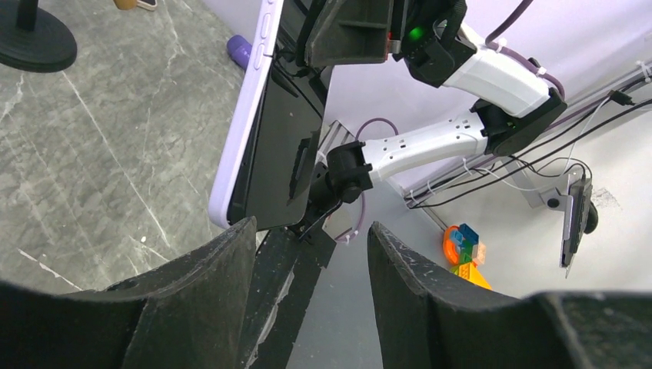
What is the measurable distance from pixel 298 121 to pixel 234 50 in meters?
0.57

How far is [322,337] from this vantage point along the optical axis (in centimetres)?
51.5

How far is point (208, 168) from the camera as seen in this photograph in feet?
1.74

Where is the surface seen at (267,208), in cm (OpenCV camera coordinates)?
(-3.1, 1.2, 18.3)

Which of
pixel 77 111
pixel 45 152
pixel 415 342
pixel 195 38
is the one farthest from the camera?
pixel 195 38

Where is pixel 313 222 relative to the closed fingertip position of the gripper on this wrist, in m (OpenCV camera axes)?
(-0.015, 0.048, 0.454)

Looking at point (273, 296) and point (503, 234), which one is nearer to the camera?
point (273, 296)

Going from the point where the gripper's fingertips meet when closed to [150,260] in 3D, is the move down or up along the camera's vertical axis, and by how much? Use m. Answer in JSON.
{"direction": "down", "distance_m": 0.074}

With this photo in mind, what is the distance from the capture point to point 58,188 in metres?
0.38

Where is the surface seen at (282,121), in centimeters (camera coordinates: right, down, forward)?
(-2.3, -3.5, 17.8)

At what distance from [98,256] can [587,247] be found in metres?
1.34

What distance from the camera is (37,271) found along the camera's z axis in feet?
1.08

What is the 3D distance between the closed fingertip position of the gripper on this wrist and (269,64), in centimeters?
7.8

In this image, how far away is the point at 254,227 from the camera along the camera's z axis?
139 mm

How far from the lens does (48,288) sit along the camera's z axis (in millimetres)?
330

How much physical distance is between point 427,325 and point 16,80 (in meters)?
0.55

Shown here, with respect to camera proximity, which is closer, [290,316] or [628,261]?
[290,316]

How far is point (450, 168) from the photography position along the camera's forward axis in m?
0.84

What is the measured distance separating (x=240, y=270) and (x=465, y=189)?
0.82 m

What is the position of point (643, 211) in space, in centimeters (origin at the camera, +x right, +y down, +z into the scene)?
(92.5, 7.1, 95.3)

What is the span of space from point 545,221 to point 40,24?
129.2cm

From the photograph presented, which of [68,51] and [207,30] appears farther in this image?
[207,30]

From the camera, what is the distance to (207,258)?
95 millimetres

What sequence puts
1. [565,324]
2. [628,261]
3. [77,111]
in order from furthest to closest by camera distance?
[628,261]
[77,111]
[565,324]

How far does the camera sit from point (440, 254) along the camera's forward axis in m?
0.91

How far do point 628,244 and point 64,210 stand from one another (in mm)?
1437

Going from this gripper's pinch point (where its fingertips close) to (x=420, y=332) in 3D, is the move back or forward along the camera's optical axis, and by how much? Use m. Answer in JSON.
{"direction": "back", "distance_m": 0.084}
